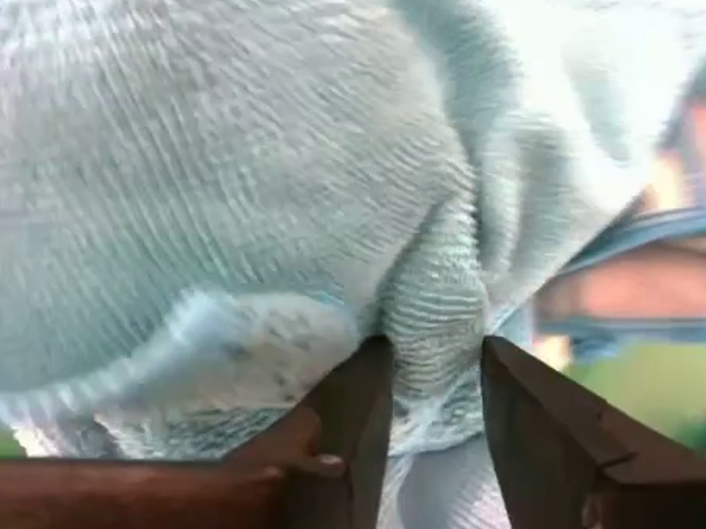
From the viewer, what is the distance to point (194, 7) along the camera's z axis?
8.5 cm

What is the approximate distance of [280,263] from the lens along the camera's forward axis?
0.10m

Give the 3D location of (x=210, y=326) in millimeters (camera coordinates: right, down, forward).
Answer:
(-25, 11, 91)

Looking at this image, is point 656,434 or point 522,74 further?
point 522,74

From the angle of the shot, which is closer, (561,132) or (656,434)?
(656,434)

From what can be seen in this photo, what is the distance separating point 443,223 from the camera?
99 mm

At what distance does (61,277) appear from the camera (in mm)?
92

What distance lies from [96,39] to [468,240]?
74mm

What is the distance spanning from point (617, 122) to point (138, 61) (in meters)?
0.10

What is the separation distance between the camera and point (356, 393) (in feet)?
0.25

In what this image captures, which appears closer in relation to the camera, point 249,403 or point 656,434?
point 656,434

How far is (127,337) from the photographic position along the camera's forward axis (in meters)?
0.10

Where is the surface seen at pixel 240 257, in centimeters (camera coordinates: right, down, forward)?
(-2.1, -0.1, 9.4)

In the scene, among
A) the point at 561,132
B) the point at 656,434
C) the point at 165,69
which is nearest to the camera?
the point at 656,434

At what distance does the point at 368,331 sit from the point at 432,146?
0.127 feet

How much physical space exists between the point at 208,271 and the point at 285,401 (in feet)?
0.10

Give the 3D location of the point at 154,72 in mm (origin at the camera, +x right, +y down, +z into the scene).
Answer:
(-33, -32, 85)

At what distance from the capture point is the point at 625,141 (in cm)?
11.9

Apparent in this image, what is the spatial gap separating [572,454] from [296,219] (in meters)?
0.06

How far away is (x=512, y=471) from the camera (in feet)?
0.27

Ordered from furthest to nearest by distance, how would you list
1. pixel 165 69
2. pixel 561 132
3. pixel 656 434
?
pixel 561 132 → pixel 165 69 → pixel 656 434

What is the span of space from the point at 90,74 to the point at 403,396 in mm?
81

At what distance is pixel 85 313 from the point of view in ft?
0.31
